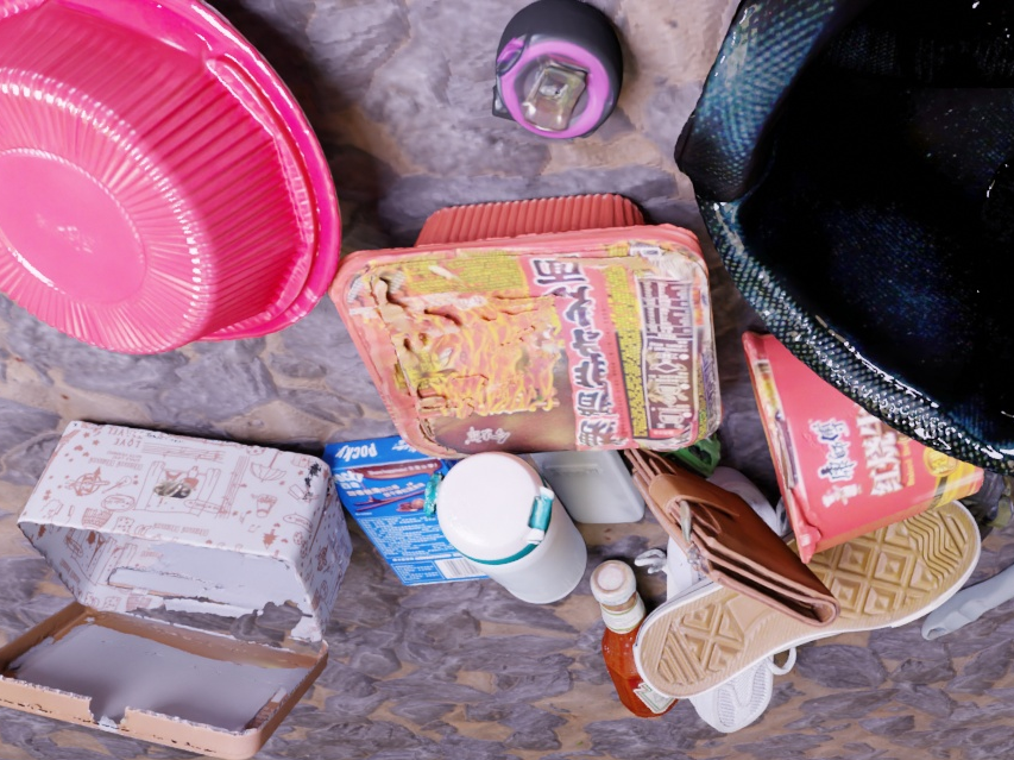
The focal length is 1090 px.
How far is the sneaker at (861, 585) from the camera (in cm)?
73.7
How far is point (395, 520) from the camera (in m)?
0.76
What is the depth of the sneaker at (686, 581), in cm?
82.5
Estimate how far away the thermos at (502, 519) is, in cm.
68.2
